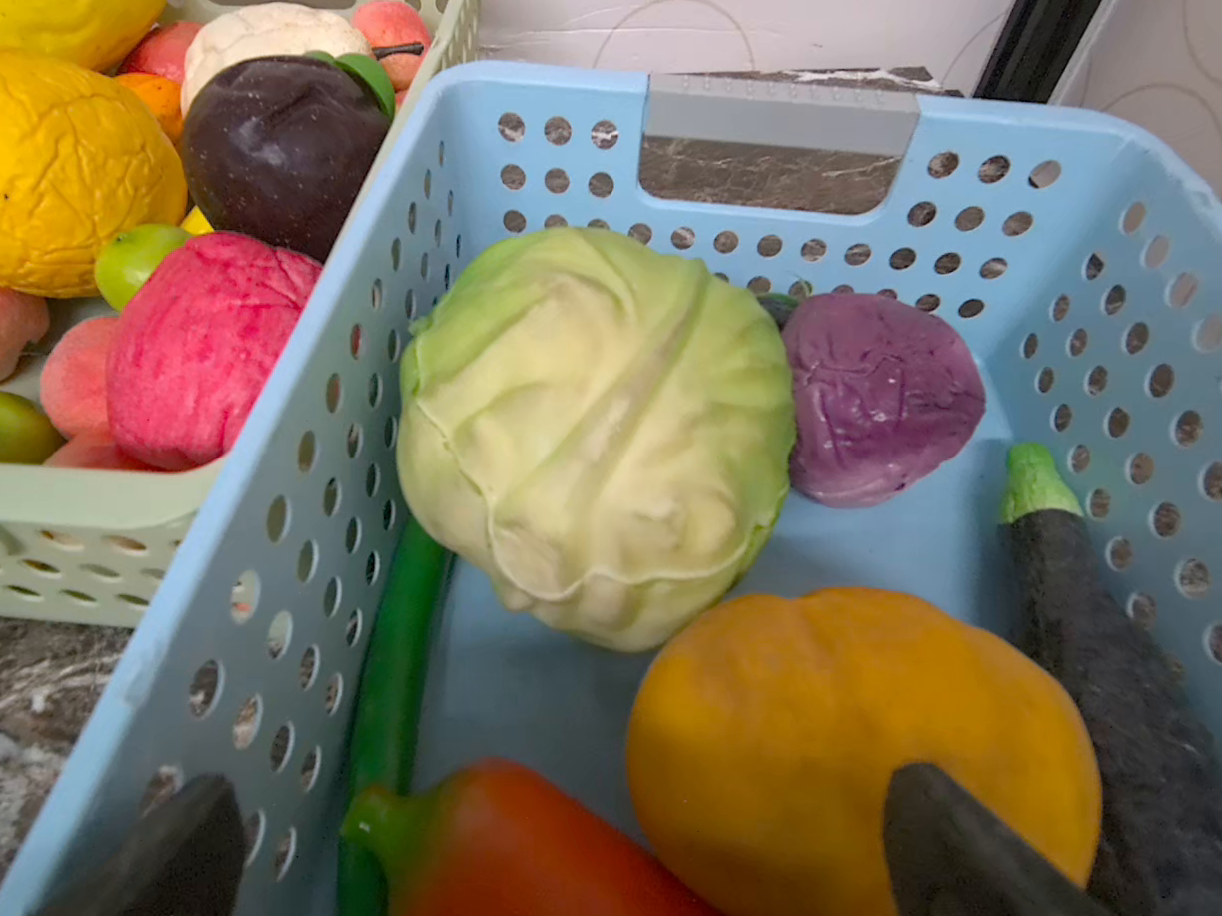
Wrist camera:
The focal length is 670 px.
To pick up the pale cabbage located at [594, 431], how wide is it across? -> Approximately 91 mm.
For this image, determine the depth of the blue basket located at [272, 555]. -> Maybe 122 mm.
Give the pixel coordinates of a yellow fruit. -> [831, 740]
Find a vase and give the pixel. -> I'd need a view that shows the vase, and this one doesn't.
